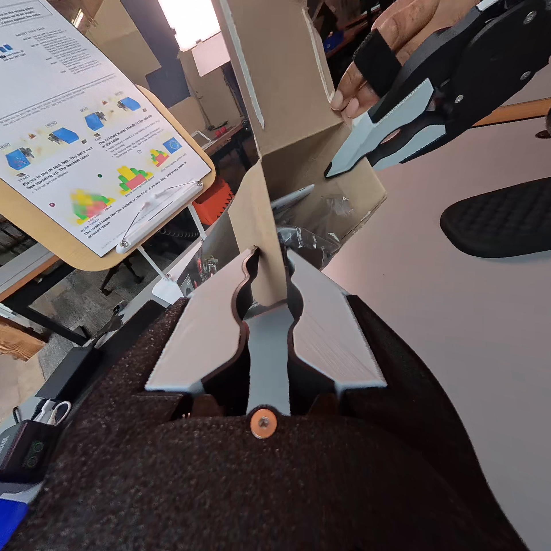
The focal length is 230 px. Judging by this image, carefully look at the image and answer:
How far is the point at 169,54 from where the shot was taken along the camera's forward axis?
560 millimetres

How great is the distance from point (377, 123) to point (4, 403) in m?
2.678

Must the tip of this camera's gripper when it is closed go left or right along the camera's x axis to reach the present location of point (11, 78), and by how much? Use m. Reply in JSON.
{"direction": "left", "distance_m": 0.418}

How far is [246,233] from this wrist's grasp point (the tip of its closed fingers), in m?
0.027

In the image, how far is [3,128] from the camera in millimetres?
349

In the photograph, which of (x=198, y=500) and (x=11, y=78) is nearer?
(x=198, y=500)

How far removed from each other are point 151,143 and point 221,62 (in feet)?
1.150

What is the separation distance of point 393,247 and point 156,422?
0.407 meters

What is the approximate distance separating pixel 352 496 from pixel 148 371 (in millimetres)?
58

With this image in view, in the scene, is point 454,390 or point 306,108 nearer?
point 306,108

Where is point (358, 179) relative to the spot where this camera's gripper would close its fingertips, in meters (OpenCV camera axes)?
(0.079, -0.077, 0.068)

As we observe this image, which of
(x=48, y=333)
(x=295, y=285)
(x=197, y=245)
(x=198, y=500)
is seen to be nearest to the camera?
(x=198, y=500)

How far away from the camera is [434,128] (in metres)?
0.197

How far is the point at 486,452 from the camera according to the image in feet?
0.640

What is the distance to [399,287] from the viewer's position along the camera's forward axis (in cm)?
33.1

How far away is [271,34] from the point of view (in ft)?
0.537

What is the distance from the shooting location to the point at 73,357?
18.55 inches

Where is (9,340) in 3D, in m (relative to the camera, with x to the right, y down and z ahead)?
(-2.089, 0.511, 1.818)

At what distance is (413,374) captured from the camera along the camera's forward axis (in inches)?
2.63

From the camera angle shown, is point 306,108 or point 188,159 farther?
point 188,159

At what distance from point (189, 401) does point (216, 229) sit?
0.163 m

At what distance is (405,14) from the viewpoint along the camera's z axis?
6.78 inches

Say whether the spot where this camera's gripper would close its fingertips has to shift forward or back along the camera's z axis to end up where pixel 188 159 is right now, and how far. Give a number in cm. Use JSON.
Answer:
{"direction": "forward", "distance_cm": 33.4}

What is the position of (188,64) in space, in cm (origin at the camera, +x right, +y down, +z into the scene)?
(-154.3, -376.8, 412.1)

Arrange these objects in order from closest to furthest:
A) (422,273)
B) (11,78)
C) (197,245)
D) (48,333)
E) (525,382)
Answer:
(525,382) < (422,273) < (11,78) < (197,245) < (48,333)

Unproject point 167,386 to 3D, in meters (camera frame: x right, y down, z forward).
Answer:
(-0.029, 0.030, 0.063)

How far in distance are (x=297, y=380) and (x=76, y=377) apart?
55.2cm
